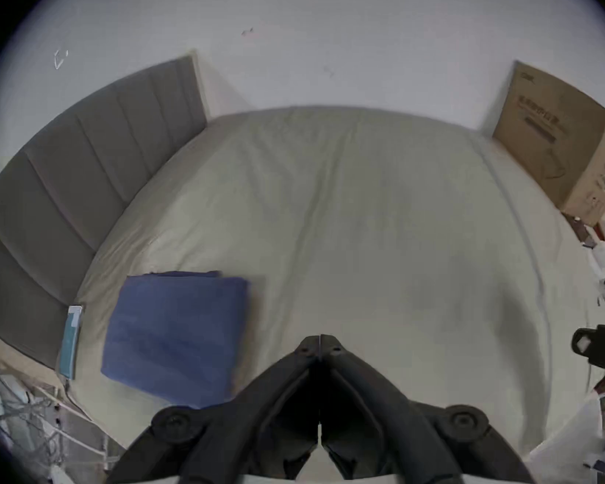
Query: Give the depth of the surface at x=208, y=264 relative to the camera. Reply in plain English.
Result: The distance from the camera to the surface at x=208, y=264 is 12.4 in.
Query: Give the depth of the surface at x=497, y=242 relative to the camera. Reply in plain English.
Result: The distance from the camera to the surface at x=497, y=242 is 11.7 in.
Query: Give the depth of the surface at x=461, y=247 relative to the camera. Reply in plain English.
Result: The distance from the camera to the surface at x=461, y=247 is 11.7 in.
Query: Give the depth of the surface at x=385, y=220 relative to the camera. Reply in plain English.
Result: The distance from the camera to the surface at x=385, y=220 is 13.6 in.
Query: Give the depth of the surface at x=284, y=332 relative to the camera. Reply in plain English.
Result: The distance from the camera to the surface at x=284, y=332 is 9.5 in.
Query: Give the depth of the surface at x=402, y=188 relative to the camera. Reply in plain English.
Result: The distance from the camera to the surface at x=402, y=188 is 15.8 in.
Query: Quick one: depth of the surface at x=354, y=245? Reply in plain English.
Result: Along the camera's viewing axis, the surface at x=354, y=245 is 12.4 in out.
